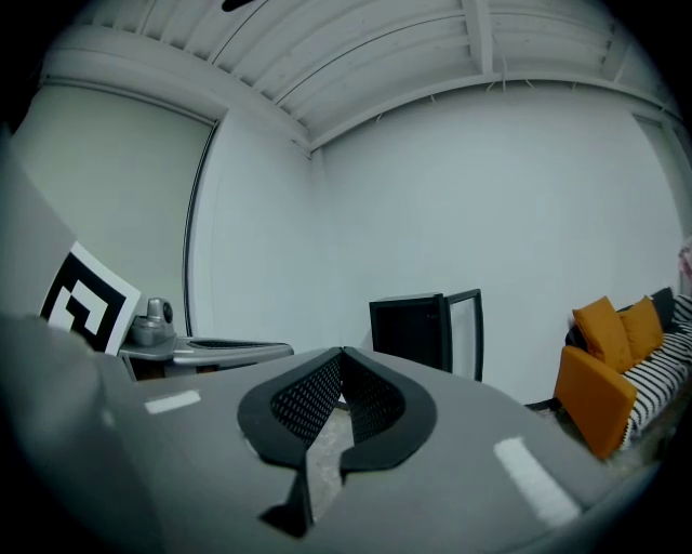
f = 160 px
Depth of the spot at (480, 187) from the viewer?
approximately 33.8 in
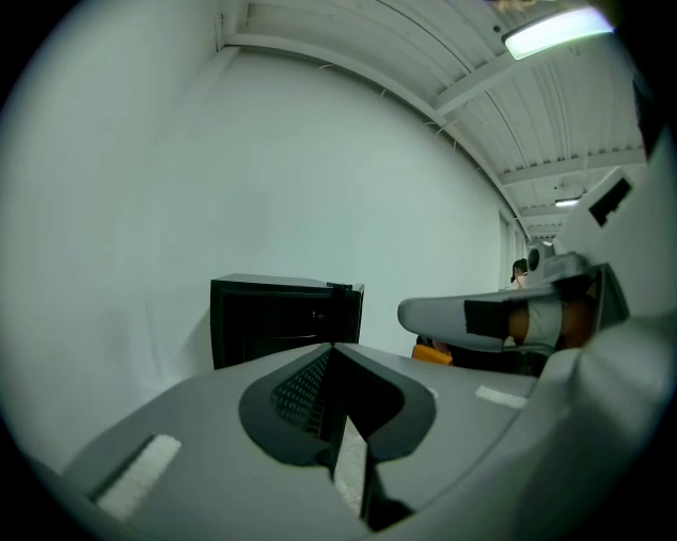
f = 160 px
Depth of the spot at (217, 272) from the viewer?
approximately 25.5 in
